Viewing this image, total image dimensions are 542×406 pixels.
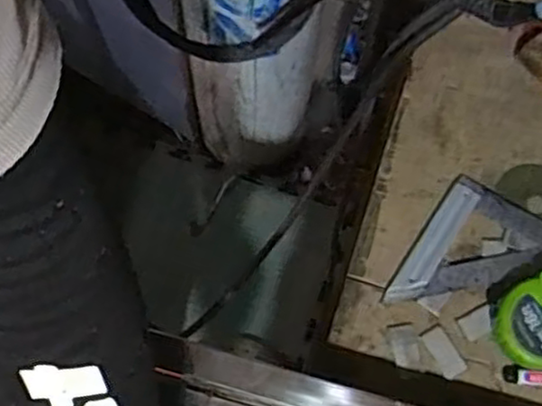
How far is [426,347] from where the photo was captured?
1.749ft

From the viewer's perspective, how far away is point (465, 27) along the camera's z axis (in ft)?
2.08

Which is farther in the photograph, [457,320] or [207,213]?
[207,213]

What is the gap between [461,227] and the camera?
22.17 inches

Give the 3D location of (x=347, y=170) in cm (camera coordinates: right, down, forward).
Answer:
(14.8, -6.2, 139.5)

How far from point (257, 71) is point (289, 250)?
17.81 inches

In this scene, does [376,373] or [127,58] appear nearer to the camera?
[376,373]

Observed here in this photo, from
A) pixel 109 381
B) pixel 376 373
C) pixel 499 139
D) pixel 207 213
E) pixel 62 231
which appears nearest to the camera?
pixel 62 231

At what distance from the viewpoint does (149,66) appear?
125.7 cm

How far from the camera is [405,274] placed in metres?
0.55

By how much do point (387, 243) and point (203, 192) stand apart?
2.957 feet

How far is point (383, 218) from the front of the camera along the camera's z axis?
572 millimetres

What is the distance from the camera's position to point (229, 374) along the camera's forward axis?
1.560 ft

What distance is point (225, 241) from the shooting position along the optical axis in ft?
4.60

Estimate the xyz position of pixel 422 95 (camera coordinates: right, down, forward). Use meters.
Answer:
(0.129, -0.091, 0.612)

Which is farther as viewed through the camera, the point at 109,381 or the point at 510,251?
the point at 510,251

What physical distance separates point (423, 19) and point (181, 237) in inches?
35.13

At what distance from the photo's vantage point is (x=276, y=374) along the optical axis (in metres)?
0.48

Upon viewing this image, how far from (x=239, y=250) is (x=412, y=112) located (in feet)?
2.70

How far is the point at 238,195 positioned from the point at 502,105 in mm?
848

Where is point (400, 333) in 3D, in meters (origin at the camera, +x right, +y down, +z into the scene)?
(0.097, 0.098, 0.536)

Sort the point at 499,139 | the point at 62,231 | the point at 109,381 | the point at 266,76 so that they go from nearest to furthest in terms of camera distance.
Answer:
the point at 62,231, the point at 109,381, the point at 499,139, the point at 266,76

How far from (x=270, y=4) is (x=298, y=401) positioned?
0.62m
